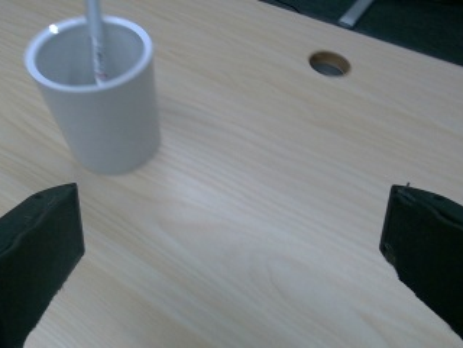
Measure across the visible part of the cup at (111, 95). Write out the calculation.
Physical span ≈ 12.3 cm
Endpoints: (69, 19), (147, 160)
Span in pixels = √((147 - 69)² + (160 - 19)²) = 161 px
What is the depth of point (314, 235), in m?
0.25
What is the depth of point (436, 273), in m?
0.07
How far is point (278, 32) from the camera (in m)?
0.40
